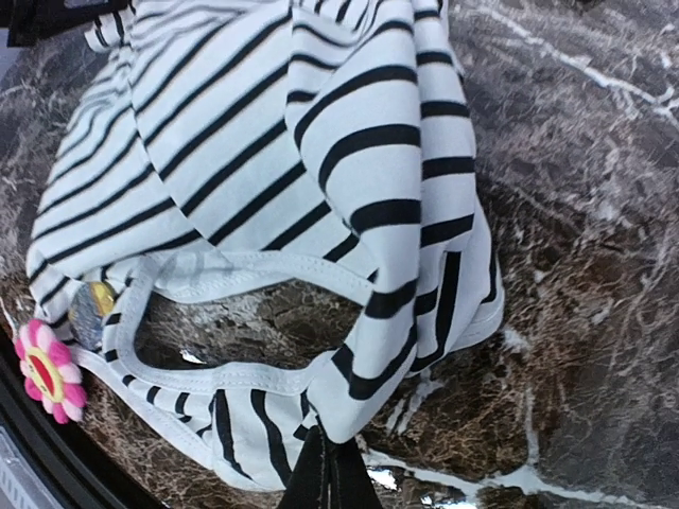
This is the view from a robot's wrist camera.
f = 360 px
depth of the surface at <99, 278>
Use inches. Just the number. 7.1
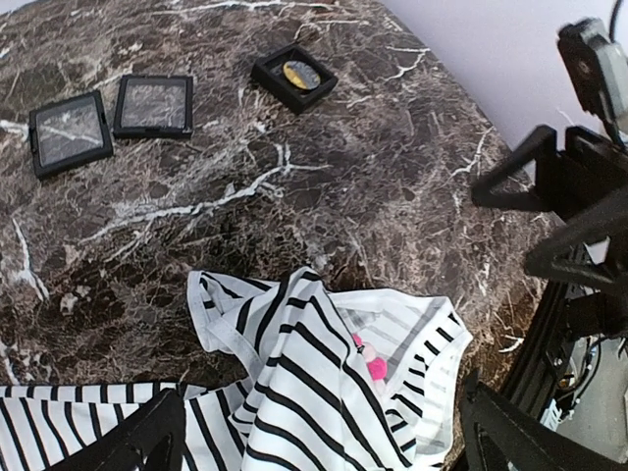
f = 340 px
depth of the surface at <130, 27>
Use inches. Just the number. 11.2
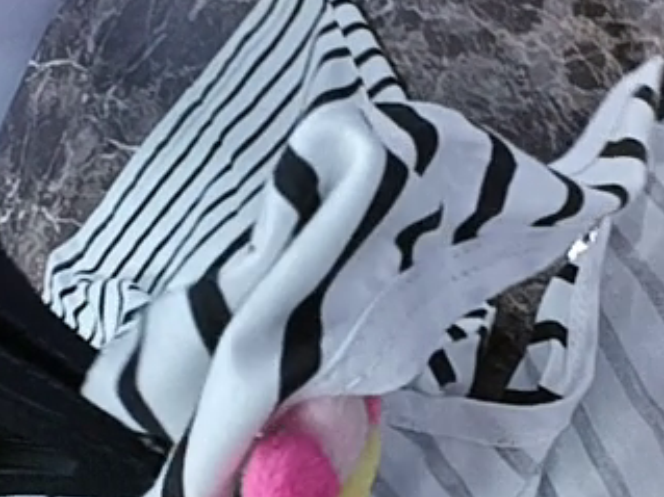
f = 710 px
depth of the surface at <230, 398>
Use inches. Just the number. 3.6
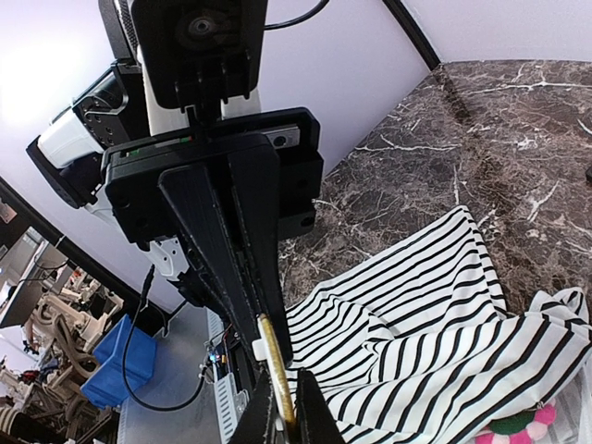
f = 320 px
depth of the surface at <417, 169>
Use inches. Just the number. 19.5
